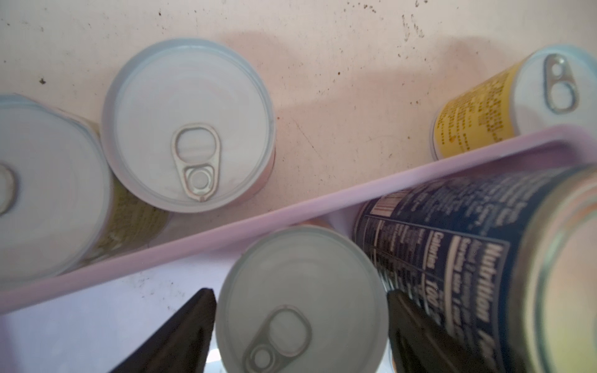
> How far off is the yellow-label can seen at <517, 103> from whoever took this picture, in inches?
4.6
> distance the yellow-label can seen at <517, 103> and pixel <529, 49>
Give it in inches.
5.5
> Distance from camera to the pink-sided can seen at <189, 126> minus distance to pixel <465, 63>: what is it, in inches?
-3.5
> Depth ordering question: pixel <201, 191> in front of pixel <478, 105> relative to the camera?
Yes.
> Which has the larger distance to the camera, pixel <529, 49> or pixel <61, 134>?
pixel <529, 49>
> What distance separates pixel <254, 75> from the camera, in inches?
3.9
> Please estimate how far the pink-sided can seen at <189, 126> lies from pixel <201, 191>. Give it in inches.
1.1
